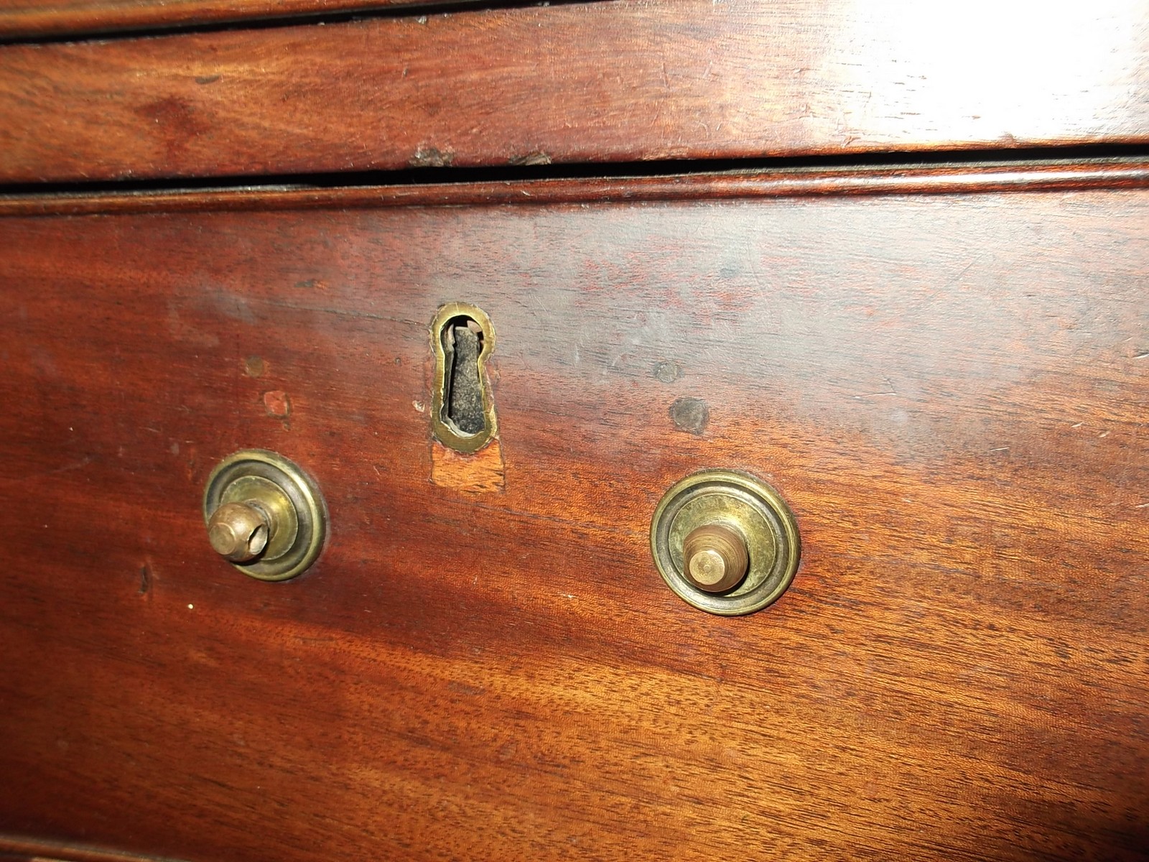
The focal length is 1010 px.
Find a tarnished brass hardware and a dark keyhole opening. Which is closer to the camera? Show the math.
Tarnished brass hardware: at (725, 541), depth ≈ 17.2 cm
Dark keyhole opening: at (463, 375), depth ≈ 19.3 cm
Compare the depths: 17.2 < 19.3
Closer to the camera: tarnished brass hardware
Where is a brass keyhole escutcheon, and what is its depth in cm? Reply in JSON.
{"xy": [462, 378], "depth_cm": 19.3}
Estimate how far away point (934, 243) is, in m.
0.165
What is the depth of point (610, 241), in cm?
17.7
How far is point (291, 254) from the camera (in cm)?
19.3
